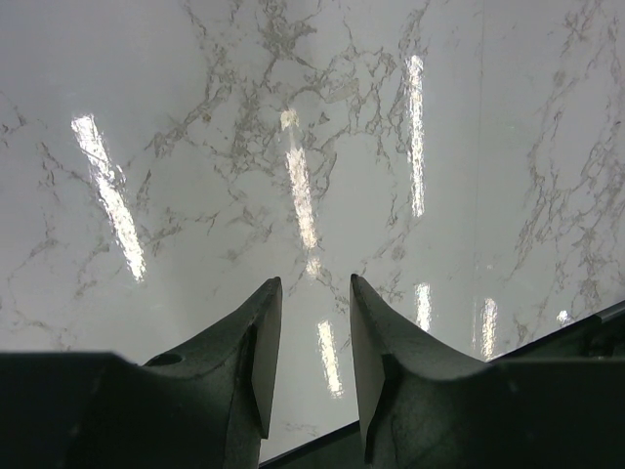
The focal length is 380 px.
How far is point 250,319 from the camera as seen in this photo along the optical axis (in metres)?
0.099

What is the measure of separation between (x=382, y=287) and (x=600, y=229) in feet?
0.867

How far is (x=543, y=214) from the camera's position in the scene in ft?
1.183

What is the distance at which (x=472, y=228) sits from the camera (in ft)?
1.093

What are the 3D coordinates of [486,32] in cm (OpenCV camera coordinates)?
(12.0, -14.5, 27.1)

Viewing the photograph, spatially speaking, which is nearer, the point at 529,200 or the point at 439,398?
the point at 439,398

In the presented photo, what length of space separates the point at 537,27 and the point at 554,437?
34.1 cm

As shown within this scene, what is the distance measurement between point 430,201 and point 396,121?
7.3 cm

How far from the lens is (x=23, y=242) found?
212mm

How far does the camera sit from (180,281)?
25.3 centimetres

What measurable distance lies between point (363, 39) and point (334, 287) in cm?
17.7

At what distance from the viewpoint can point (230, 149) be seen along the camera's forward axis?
235 millimetres

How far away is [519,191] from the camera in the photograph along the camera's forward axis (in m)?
0.338

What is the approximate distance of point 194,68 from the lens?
0.212 meters

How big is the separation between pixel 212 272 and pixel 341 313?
11.2 centimetres

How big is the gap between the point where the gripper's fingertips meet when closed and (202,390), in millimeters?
100

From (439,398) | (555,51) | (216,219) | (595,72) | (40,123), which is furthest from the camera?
(595,72)

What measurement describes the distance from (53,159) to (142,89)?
0.060 m

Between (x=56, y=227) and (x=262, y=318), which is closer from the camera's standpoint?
(x=262, y=318)

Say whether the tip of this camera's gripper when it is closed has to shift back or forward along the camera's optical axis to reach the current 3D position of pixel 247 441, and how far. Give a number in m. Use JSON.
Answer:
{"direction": "back", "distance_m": 0.069}

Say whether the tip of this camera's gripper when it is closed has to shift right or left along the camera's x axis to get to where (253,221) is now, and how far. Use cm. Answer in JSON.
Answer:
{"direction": "left", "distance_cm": 4.2}

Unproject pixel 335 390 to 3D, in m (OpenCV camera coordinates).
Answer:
(0.015, 0.138, 0.343)

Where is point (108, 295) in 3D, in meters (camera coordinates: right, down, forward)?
(-0.132, 0.037, 0.240)

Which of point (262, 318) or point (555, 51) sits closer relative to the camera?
point (262, 318)

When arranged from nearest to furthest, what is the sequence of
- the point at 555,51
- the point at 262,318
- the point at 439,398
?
the point at 439,398 < the point at 262,318 < the point at 555,51

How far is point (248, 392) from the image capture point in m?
0.080

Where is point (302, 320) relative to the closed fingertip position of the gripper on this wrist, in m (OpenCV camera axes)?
(-0.011, 0.048, 0.153)
